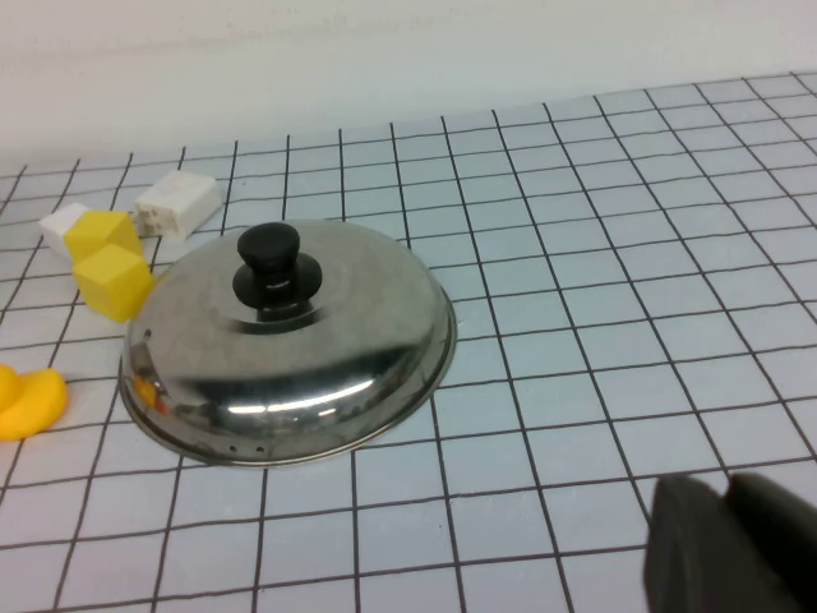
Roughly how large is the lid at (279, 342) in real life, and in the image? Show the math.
Actual size ~ 20.3 cm
Endpoints: (125, 342), (455, 342)
Apparent size = 455 - 125 = 330 px
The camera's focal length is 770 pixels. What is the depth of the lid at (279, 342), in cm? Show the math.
Distance from the camera = focal length * actual size / apparent size = 770 * 20.3 / 330 = 47.4 cm
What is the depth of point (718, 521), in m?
0.10
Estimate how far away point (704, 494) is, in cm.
10.6
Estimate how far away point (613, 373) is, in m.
0.47
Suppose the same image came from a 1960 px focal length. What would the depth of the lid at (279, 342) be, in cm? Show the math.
Distance from the camera = focal length * actual size / apparent size = 1960 * 20.3 / 330 = 120.6 cm
